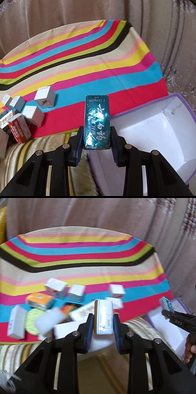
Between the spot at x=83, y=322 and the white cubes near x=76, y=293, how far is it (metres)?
~0.119 meters
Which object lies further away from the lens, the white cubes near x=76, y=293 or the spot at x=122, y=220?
Probably the spot at x=122, y=220.
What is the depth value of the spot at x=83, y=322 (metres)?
Estimated at 0.158 meters.
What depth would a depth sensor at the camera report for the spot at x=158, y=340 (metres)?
0.064 meters or so.
